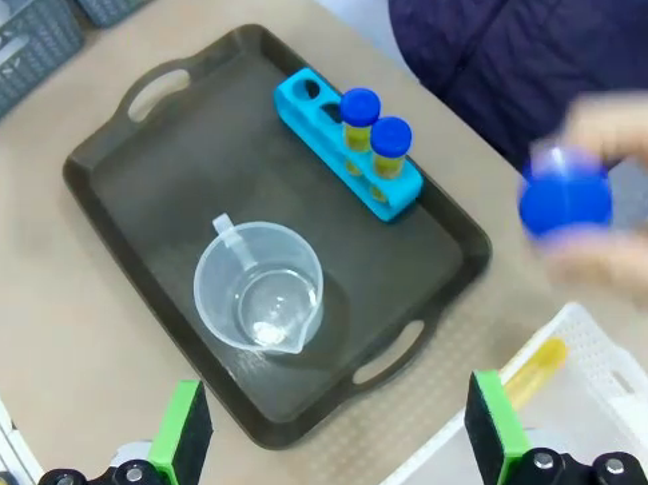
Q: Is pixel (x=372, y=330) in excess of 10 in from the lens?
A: Yep
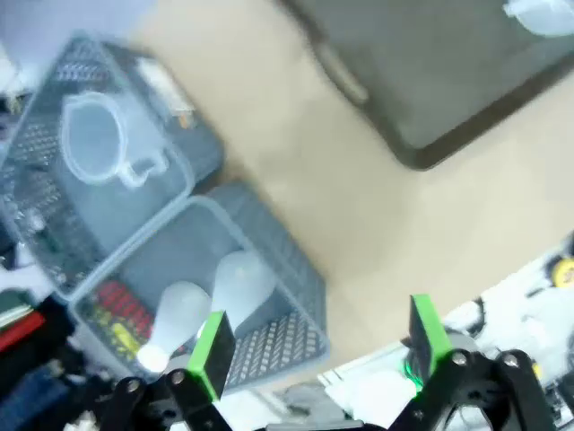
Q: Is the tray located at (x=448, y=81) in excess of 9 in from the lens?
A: Yep
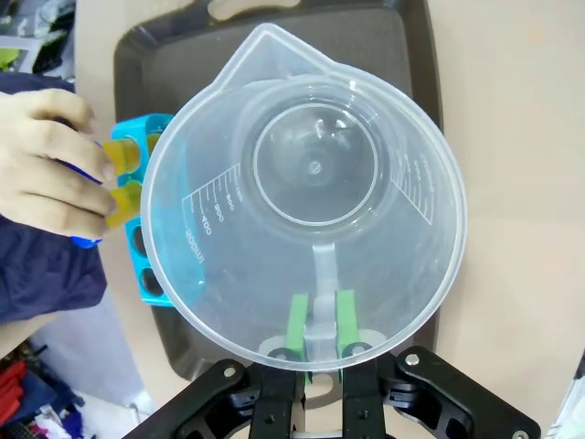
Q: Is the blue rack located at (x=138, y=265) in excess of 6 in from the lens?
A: Yep
